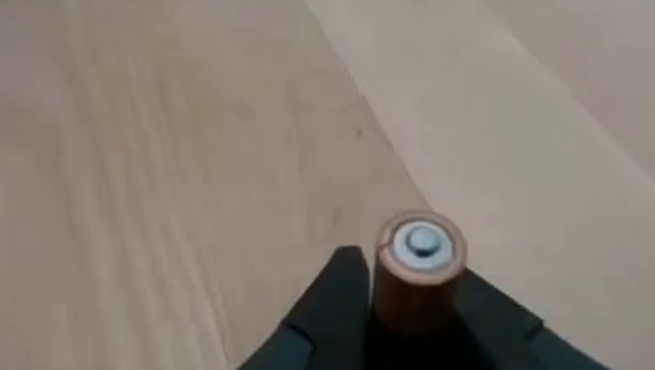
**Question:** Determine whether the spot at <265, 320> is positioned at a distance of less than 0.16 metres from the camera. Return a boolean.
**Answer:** True

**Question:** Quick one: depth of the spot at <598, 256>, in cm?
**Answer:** 11.3 centimetres.

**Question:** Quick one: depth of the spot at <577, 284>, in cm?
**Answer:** 10.9 centimetres.

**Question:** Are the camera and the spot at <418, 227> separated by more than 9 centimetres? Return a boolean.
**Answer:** False

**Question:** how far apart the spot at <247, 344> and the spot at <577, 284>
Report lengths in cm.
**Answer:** 6.0 centimetres.

